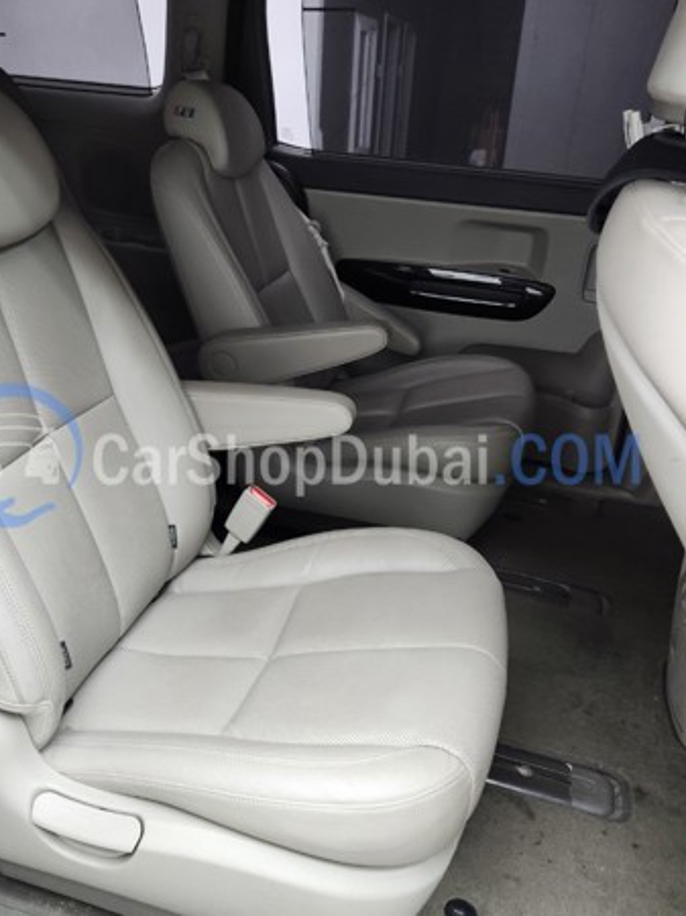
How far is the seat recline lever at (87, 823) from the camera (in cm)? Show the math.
Edges: (31, 808), (141, 841)
Real size ≈ 13.1 cm
Size in the image = √((141 − 31)² + (841 − 808)²) = 115 px
Focal length ≈ 810 px
Distance from the camera = focal length × real size ÷ size in the image = 810 × 13.1 ÷ 115 = 92.3 cm
